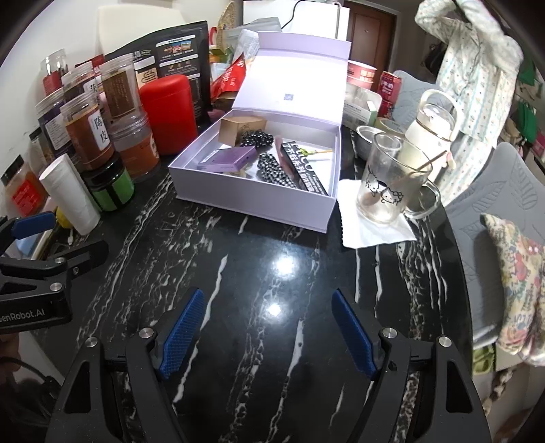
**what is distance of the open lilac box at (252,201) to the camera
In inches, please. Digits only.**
10

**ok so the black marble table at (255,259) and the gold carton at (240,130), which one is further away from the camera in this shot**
gold carton

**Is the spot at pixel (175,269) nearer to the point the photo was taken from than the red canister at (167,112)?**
Yes

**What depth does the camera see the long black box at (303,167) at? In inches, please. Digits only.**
12

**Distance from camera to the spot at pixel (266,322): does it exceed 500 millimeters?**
No

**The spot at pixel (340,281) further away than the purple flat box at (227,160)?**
No

